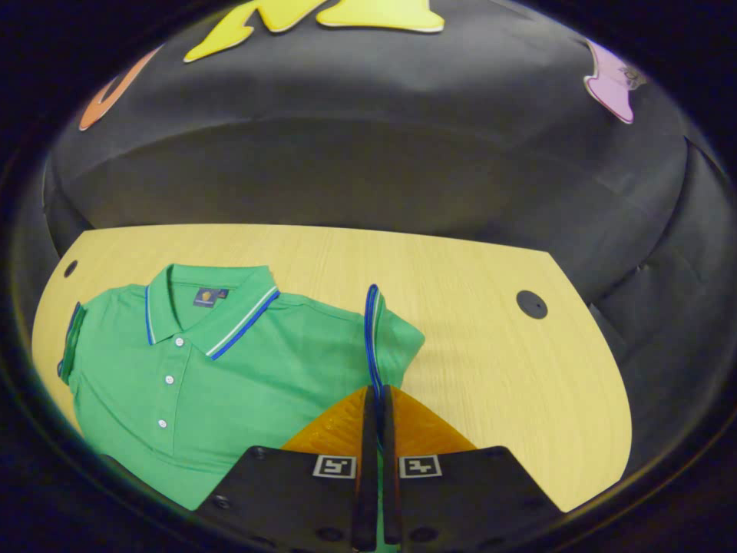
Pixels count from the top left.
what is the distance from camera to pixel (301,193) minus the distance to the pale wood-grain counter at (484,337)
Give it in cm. Behind the pale wood-grain counter at (484,337), at a greater camera distance, sits pixel (301,193), by 7.3 centimetres.
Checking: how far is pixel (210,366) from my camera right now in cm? The camera is separated from pixel (210,366) by 17.2 centimetres.
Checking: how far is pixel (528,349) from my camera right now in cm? Pixel (528,349) has a depth from the camera of 23.1 centimetres.
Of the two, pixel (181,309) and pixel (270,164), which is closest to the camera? Between pixel (181,309) and pixel (270,164), the one more in the foreground is pixel (181,309).
